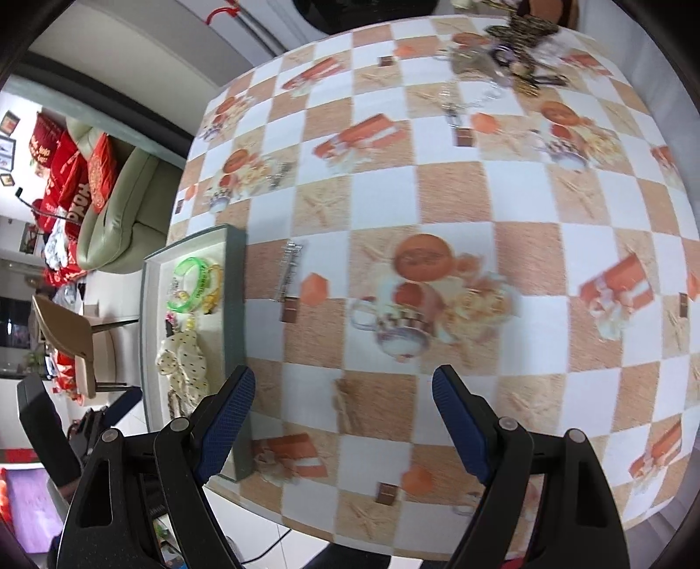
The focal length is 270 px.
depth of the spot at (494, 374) Somewhere near 18.6 cm.
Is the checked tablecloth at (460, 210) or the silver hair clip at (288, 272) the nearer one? Closer: the checked tablecloth
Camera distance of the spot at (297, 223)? Maybe 27.5 cm.
